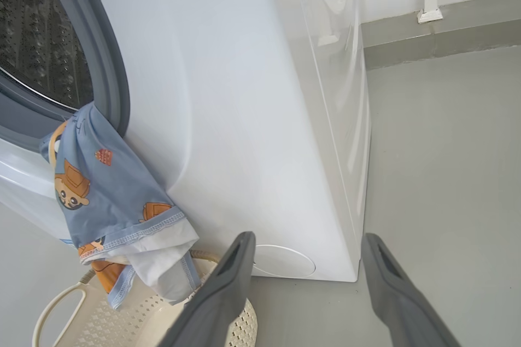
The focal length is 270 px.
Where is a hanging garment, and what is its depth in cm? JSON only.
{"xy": [103, 196], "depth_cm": 28.0}
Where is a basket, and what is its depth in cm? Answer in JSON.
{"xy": [245, 327], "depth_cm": 35.0}
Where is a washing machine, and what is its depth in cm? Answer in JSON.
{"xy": [234, 136], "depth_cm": 21.7}
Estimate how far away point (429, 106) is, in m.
0.620
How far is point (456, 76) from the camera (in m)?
0.660
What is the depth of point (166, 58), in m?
0.190
